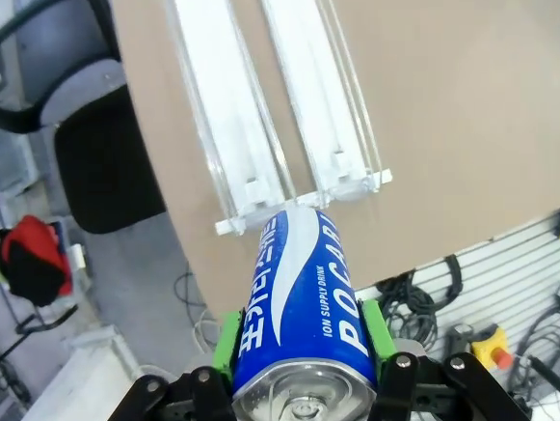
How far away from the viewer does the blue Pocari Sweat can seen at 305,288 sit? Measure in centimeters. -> 12.9 cm
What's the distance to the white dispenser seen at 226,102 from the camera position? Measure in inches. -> 17.2 in
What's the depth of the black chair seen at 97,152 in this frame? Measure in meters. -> 0.927 m
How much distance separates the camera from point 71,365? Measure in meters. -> 1.386 m
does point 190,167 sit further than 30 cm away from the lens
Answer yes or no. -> Yes
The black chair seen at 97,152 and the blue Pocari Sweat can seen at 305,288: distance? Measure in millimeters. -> 989 mm
